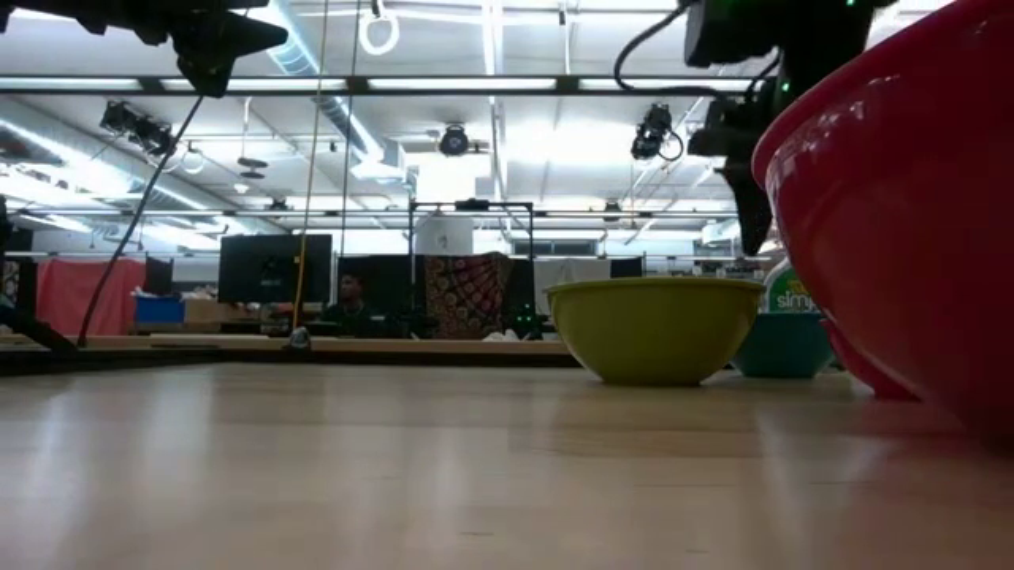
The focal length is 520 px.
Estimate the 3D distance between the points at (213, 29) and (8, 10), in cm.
14.4
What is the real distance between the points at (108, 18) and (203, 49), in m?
0.062
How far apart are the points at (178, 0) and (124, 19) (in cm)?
6.0
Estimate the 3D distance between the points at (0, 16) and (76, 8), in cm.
6.7
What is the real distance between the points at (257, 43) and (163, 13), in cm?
6.6
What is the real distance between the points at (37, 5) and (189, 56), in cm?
9.7
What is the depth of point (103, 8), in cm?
37.6
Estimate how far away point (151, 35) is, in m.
0.399
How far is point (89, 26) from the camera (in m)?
0.397
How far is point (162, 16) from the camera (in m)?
0.393
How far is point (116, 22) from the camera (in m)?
0.388
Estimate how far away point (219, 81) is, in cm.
47.5
